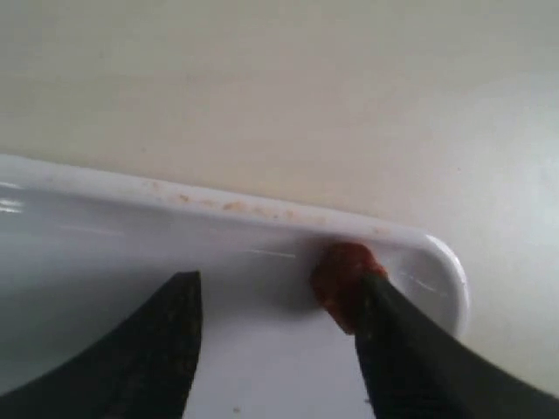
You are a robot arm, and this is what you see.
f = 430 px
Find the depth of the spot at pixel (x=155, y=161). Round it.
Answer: Roughly 12 centimetres.
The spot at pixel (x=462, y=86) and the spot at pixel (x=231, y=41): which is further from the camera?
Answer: The spot at pixel (x=462, y=86).
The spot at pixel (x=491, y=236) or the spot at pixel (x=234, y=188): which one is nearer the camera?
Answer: The spot at pixel (x=234, y=188).
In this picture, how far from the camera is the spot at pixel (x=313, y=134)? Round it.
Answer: Roughly 14 centimetres.
